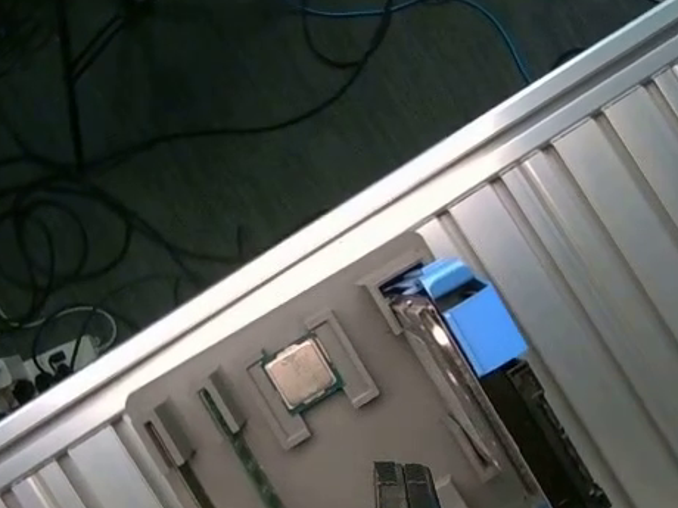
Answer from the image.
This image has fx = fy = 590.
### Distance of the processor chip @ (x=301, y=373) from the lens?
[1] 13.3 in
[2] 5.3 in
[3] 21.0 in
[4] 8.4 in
1

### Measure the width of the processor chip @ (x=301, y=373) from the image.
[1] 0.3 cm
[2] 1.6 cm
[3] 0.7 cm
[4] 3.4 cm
4

